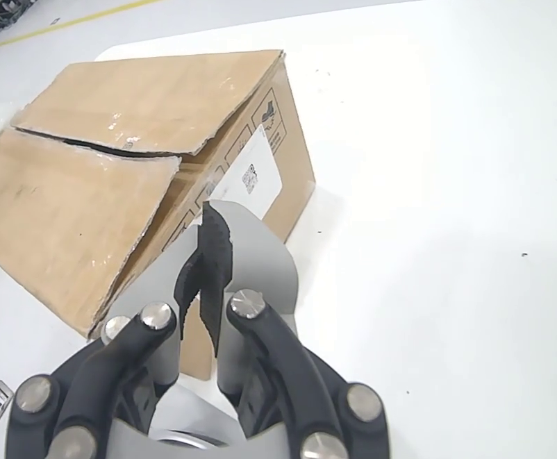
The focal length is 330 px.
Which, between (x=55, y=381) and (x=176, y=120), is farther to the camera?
(x=176, y=120)

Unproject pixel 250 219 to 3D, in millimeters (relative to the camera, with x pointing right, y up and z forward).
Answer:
(-10, 3, 111)

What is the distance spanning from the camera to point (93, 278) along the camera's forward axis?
7.23 inches

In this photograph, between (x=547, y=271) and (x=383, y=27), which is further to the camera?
(x=383, y=27)

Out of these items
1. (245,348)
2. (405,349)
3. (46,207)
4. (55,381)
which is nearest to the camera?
(55,381)

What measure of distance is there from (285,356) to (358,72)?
462mm

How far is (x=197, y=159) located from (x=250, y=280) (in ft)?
0.486

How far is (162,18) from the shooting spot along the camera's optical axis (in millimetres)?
2288

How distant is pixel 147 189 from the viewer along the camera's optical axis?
0.200 m

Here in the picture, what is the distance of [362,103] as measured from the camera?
0.429 m

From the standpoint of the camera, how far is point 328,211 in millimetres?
362

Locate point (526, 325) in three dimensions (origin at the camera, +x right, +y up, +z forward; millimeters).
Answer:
(179, -70, 270)

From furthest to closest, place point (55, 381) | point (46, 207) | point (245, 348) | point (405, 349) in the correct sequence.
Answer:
1. point (405, 349)
2. point (46, 207)
3. point (245, 348)
4. point (55, 381)

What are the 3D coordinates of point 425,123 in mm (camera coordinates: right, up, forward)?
(155, 114, 389)

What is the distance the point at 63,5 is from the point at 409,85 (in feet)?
15.528

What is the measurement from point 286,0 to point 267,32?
5.367 feet

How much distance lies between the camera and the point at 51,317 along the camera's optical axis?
1121mm

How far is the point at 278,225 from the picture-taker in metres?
0.324

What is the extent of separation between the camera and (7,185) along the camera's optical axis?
26.3cm

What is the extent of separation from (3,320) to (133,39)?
82.06 inches

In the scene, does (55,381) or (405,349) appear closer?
(55,381)

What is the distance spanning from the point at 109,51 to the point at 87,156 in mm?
711

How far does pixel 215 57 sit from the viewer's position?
27.2 centimetres
